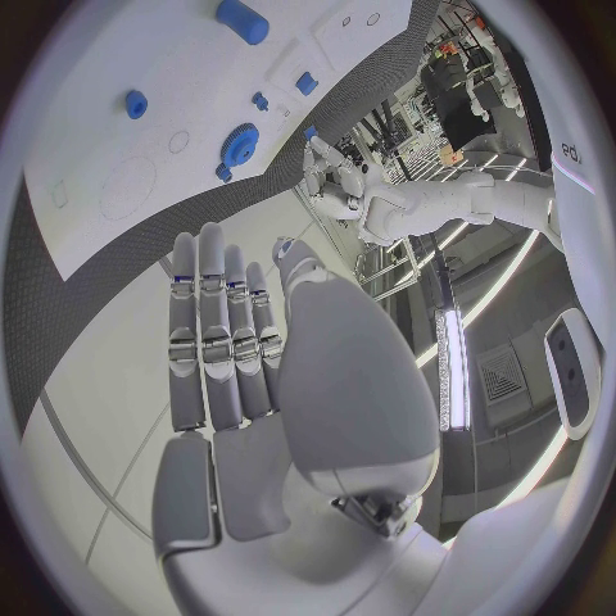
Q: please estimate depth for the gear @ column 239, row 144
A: 18.8 centimetres
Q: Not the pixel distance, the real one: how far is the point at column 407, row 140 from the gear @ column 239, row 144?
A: 239.2 centimetres
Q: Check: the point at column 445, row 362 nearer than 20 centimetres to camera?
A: nope
